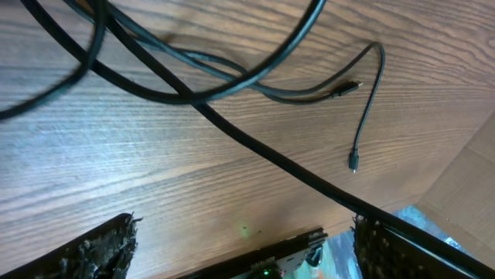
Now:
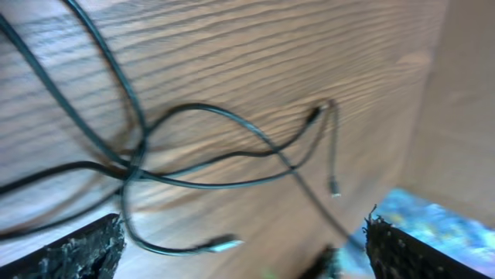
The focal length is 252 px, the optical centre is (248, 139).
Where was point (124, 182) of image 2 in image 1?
out of view
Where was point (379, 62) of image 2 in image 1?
[474, 24]
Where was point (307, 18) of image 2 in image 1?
out of view
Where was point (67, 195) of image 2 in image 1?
out of view
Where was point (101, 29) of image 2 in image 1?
out of view
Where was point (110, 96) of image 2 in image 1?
out of view
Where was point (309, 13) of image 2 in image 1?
out of view
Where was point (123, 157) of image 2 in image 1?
out of view
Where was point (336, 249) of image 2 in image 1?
[324, 235]
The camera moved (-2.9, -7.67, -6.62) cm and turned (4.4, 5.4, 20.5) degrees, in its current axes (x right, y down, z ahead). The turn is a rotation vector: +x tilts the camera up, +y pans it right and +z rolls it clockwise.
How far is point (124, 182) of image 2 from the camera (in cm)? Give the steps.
Match in image 1: out of view, so can't triangulate
Depth by eye ≈ 18.4 cm
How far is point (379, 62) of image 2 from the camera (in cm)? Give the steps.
Match in image 1: (474, 24)
Lens distortion: small
Corrected for the turn = (474, 24) rotated by (-4.4, -5.4, -20.5) degrees = (383, -7)
Parallax in y = -7 − 62 = -69 px
Pixels from centre = -7 − 139 = -146 px
Depth = (focal length × move down − pixels from centre × move ahead) / parallax = (252 × (-7.67) − (-146) × (-6.62)) / (-69) = (-1932.84 − 966.52) / (-69) = -2899.36 / (-69) = 42.0 cm
